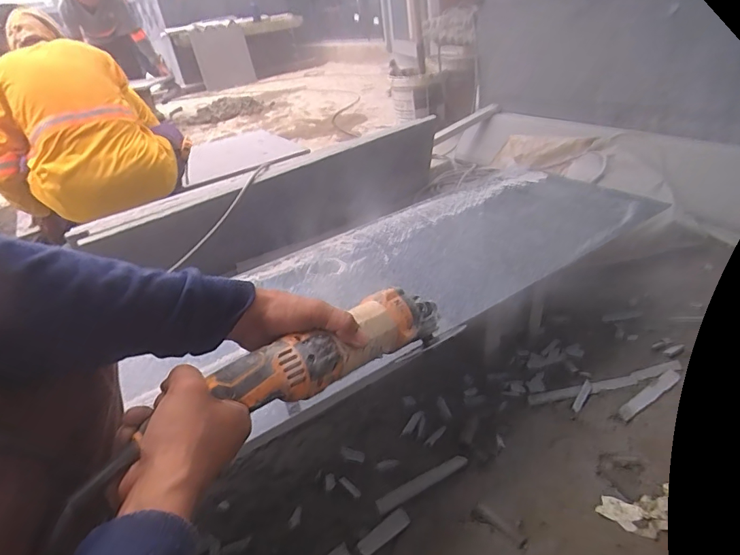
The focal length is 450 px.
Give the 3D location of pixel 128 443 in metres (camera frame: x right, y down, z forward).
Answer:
(-0.191, 0.131, 0.354)

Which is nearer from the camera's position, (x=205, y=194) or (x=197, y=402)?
(x=197, y=402)

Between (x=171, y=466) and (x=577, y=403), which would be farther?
(x=577, y=403)

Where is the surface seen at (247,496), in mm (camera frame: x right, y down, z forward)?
(-186, 332, 679)

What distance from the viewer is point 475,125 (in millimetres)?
1780

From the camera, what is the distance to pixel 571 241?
799mm

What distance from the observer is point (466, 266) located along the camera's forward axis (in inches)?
30.62

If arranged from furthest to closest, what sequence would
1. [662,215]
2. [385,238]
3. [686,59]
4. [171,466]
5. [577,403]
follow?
[686,59]
[662,215]
[385,238]
[577,403]
[171,466]

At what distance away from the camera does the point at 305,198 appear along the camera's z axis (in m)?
1.18

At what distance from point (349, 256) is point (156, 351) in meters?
0.47

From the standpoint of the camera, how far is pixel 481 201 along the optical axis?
999 mm

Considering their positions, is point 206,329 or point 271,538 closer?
point 206,329

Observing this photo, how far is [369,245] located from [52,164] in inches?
37.97

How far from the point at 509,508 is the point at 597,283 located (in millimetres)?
589

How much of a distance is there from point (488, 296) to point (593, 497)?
30.6cm

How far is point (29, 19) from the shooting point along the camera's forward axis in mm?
1428

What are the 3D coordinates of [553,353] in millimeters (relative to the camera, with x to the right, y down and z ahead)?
(343, 142, 838)

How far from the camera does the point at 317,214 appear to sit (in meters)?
1.15

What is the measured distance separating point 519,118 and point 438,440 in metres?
1.38

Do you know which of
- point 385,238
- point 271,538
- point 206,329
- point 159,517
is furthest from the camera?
point 385,238

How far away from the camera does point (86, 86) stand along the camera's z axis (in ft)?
4.73

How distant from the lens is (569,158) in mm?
1461

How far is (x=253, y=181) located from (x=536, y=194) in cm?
69.7
